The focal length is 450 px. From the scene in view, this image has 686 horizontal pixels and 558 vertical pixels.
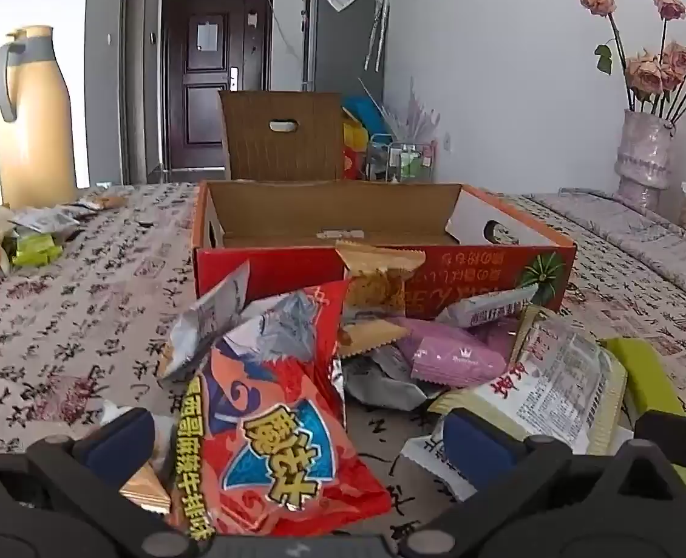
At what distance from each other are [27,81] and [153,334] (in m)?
0.535

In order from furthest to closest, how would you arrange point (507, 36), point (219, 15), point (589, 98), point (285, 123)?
point (219, 15) > point (507, 36) > point (285, 123) > point (589, 98)

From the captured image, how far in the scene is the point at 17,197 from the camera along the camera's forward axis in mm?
581

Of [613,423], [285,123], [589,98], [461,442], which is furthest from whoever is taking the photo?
[285,123]

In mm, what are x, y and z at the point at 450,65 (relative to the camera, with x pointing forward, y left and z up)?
(2000, -540, 1032)

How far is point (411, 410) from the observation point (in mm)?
266

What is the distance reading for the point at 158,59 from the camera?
414.6 cm

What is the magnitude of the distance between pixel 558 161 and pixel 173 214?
46.04 inches

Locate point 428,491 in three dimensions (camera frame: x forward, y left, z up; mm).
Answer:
(204, -44, -104)

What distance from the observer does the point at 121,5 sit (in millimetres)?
2744

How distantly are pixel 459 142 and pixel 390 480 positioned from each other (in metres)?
1.981

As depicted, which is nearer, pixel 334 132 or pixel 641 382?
pixel 641 382

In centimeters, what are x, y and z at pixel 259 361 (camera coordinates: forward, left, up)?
(21.5, 4.0, -4.0)

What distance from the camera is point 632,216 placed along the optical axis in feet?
2.717

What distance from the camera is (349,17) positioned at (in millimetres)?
2898

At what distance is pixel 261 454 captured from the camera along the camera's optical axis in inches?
6.74

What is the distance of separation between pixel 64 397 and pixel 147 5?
180.13 inches

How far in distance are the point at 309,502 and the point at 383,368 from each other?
0.390 feet

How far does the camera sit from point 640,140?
77.1 centimetres

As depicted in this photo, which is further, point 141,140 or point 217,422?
point 141,140

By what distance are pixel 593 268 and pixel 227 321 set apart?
0.562m

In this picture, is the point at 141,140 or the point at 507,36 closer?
the point at 507,36

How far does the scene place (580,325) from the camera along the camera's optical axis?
412 millimetres
